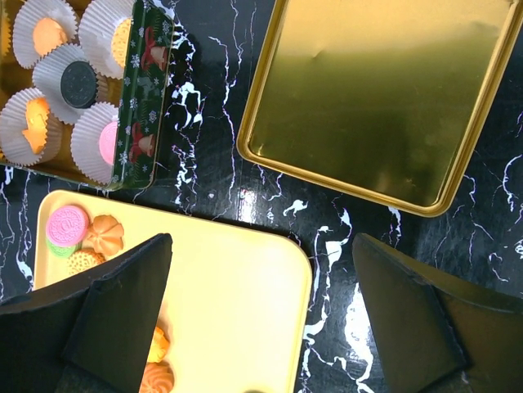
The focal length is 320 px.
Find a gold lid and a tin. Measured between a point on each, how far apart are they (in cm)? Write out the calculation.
Gold lid: at (376, 98), depth ≈ 25.2 cm
Tin: at (143, 106), depth ≈ 28.3 cm
Difference across the image ≈ 19.6 cm
Depth difference = 28.3 - 25.2 = 3.1 cm
Distance = sqrt(difference across the image^2 + depth difference^2) = sqrt(19.6^2 + 3.1^2) = 19.8 cm
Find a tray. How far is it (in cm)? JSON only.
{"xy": [237, 311], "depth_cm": 29.7}
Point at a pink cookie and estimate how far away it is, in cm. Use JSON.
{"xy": [67, 223], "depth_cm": 33.6}
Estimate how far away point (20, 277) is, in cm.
38.5
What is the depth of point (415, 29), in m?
0.24
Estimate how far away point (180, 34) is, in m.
0.30
